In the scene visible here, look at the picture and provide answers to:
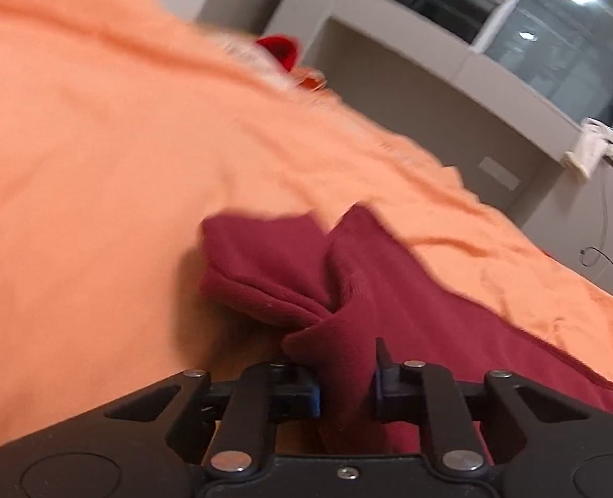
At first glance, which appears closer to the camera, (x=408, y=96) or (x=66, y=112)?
(x=66, y=112)

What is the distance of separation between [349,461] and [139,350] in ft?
0.337

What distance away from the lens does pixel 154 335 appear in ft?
0.479

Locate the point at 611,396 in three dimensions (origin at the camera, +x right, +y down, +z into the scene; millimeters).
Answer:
(311, 155, 301)

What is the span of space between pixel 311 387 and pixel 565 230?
1.802 m

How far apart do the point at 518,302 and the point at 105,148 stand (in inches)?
17.12

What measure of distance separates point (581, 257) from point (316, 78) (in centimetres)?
137.5

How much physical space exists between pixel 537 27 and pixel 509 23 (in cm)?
18.6

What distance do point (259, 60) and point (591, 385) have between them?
95.6 cm

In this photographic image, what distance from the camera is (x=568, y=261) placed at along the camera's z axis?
151.9 cm

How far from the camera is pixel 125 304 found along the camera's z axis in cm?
14.7

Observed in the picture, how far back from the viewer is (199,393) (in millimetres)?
92

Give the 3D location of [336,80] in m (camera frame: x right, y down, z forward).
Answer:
(0.156, -0.985, 2.181)

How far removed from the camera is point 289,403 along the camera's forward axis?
103mm

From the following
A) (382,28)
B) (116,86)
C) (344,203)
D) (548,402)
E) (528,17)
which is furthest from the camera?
(528,17)

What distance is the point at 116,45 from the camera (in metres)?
0.416

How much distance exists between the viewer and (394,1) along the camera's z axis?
1.662m

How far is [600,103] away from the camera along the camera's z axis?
188.1 cm

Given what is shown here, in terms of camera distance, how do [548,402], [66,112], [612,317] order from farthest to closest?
[612,317]
[66,112]
[548,402]

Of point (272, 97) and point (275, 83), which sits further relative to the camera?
point (275, 83)

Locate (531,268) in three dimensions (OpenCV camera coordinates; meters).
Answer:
(0.348, 0.029, 0.549)

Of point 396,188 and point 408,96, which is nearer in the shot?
point 396,188

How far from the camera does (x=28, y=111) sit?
0.665 feet
